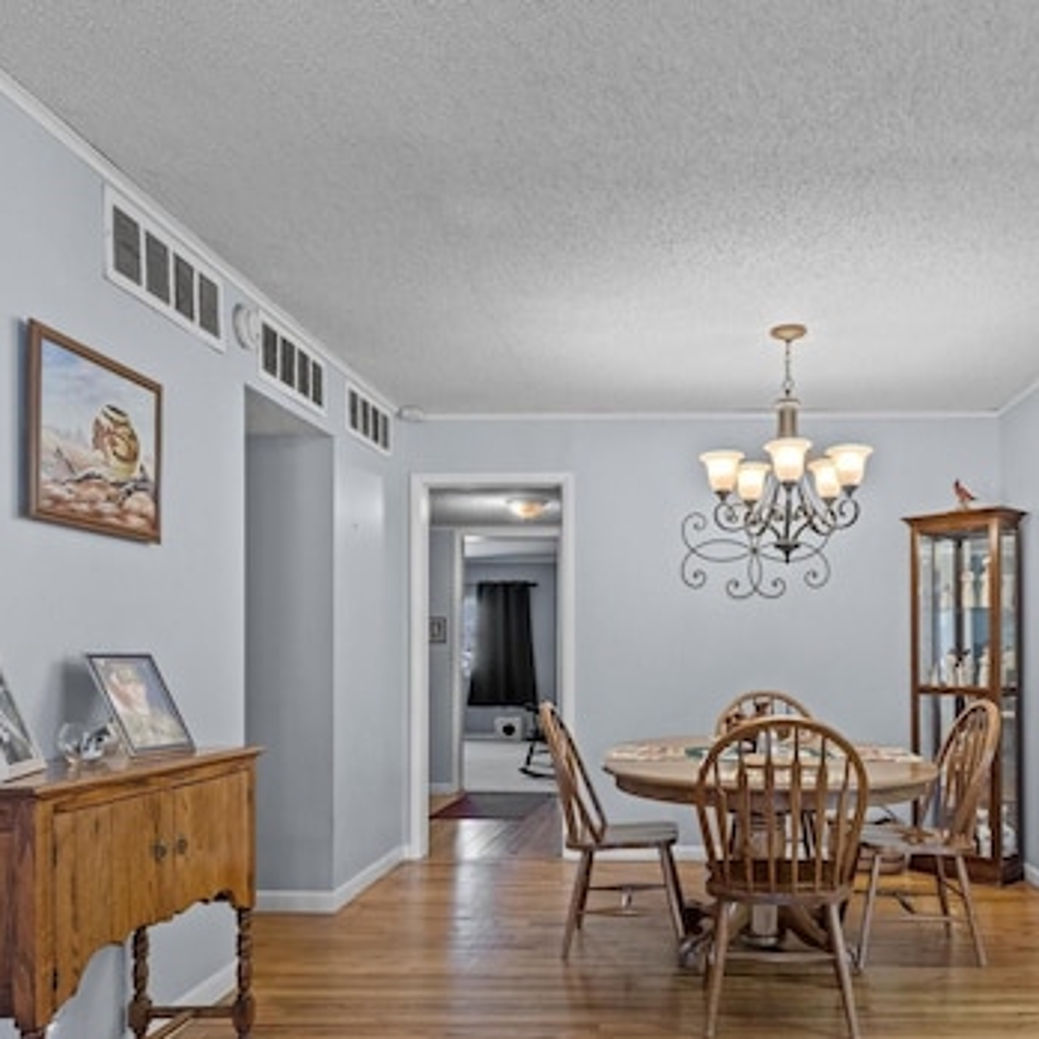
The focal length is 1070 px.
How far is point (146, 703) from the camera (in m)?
2.734
